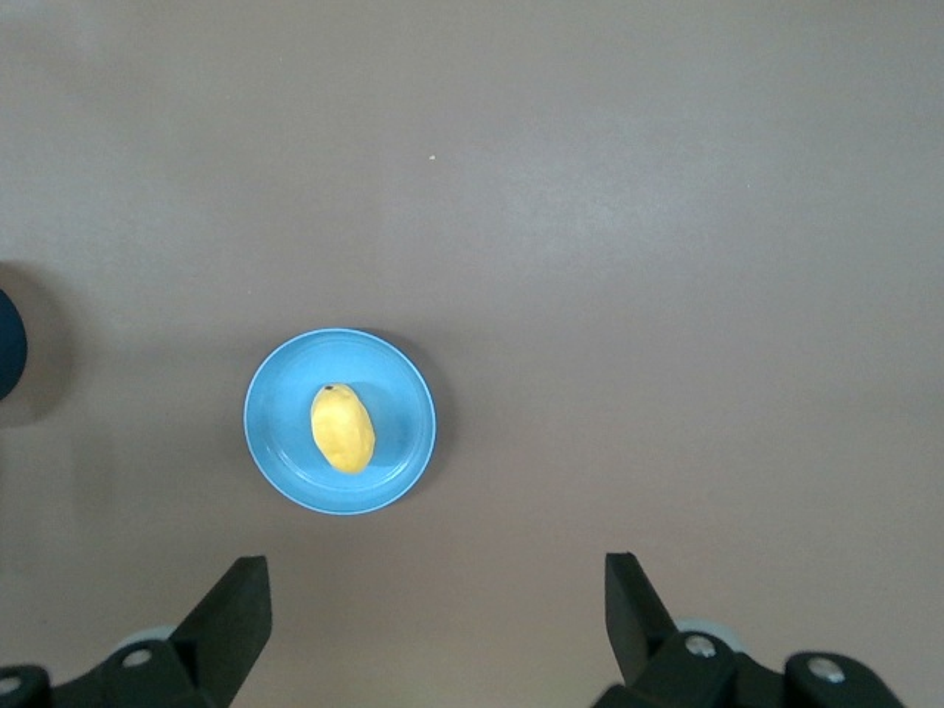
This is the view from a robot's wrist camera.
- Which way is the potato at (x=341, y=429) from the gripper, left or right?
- left
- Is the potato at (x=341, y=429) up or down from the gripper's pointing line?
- down
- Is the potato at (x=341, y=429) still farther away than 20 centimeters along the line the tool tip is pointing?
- yes
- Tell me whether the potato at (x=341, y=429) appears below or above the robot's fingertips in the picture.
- above
